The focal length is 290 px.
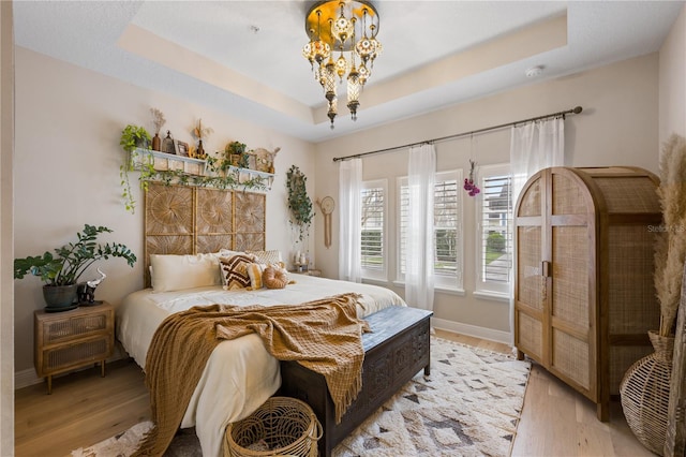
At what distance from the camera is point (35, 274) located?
7.34 ft

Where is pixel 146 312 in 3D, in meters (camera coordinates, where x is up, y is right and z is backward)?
(-0.70, -1.63, -2.42)

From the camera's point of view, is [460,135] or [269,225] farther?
[269,225]

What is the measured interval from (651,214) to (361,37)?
259 centimetres

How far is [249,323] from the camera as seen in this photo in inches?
73.3

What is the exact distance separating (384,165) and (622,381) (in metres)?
3.31

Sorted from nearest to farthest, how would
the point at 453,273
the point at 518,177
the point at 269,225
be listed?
the point at 518,177 < the point at 453,273 < the point at 269,225

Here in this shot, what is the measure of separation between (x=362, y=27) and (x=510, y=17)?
1245 mm

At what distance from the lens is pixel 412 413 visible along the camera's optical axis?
2070 mm

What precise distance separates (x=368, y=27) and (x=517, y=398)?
3232mm

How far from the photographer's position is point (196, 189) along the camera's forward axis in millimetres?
3598

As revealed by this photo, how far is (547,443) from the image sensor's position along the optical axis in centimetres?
180

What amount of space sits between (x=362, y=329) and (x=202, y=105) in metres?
3.31

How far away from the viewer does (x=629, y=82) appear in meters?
2.65

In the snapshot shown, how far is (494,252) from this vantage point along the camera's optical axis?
3.39 m

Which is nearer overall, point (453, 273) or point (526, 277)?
point (526, 277)

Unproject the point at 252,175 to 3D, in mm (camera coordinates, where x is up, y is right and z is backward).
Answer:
(756, -1291, -4168)

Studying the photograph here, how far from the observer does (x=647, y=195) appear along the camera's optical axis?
6.84 ft

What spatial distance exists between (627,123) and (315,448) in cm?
361

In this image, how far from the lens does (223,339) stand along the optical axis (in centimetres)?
167

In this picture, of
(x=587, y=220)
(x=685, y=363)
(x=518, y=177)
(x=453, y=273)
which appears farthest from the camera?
(x=453, y=273)

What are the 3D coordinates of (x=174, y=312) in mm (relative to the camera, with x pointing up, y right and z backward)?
(-643, -1291, -2236)

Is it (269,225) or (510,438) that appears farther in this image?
(269,225)
